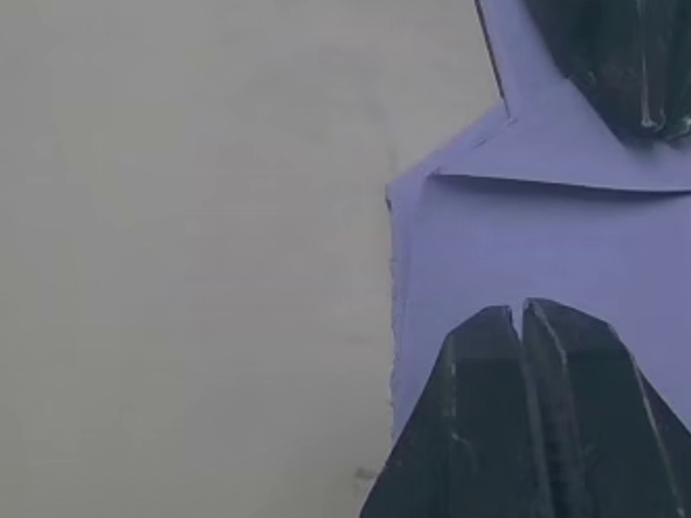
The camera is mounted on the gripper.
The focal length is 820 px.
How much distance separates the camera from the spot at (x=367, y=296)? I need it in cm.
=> About 10.8 cm
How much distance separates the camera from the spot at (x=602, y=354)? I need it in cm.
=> About 7.5 cm
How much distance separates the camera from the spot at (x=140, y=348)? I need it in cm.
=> About 10.4 cm
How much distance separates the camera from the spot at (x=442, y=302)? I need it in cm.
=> About 10.4 cm
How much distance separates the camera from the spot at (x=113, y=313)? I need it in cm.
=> About 10.6 cm
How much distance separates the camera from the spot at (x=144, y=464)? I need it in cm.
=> About 9.7 cm
